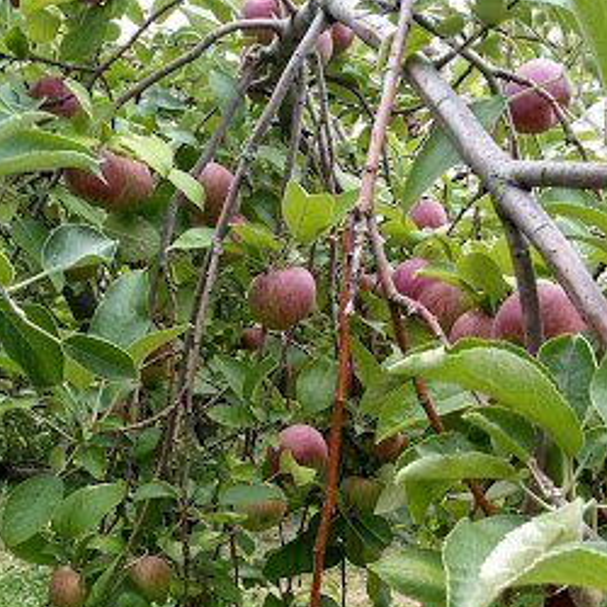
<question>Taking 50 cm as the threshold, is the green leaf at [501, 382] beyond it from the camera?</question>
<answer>Yes</answer>
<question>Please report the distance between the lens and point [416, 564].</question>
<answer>~91.9 cm</answer>
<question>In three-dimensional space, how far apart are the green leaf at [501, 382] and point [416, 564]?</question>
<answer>~20.2 cm</answer>
